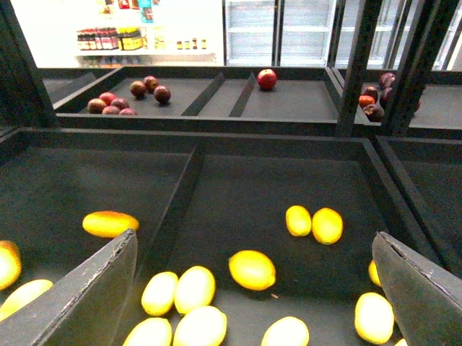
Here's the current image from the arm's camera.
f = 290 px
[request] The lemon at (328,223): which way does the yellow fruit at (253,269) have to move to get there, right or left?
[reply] Right.
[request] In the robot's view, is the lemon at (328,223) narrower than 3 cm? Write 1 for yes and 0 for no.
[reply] 0
